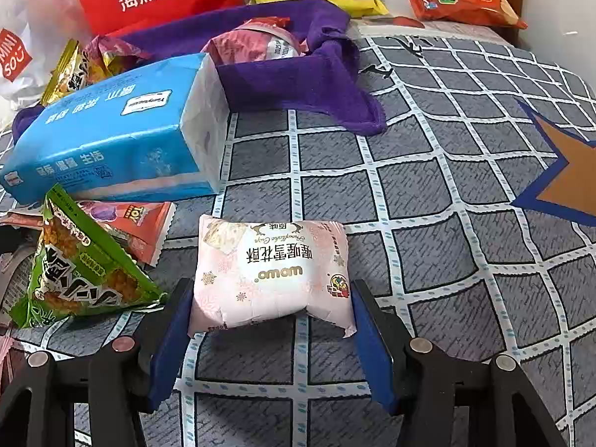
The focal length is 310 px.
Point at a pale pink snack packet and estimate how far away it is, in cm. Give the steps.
Position in the image: (256, 271)
Edges: (195, 275), (347, 276)
Apparent size = sqrt((347 - 195)**2 + (276 - 275)**2) = 152 px
Actual size ~ 5.6 cm
Distance = focal length * actual size / apparent size = 310 * 5.6 / 152 = 11.4 cm
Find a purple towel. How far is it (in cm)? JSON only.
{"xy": [320, 81], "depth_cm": 18.7}
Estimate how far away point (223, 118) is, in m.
0.203
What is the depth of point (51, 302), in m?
0.105
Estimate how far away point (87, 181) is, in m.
0.152
